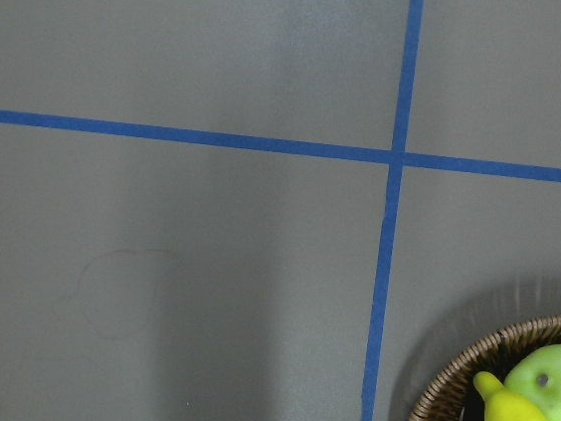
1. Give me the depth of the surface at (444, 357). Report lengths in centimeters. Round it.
34 cm.
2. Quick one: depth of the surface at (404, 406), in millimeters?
341 mm.
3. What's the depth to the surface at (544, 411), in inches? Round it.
11 in.
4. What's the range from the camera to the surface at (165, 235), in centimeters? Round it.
35 cm.
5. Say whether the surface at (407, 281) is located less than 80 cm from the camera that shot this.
Yep.
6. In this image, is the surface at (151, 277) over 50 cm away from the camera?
Nope.
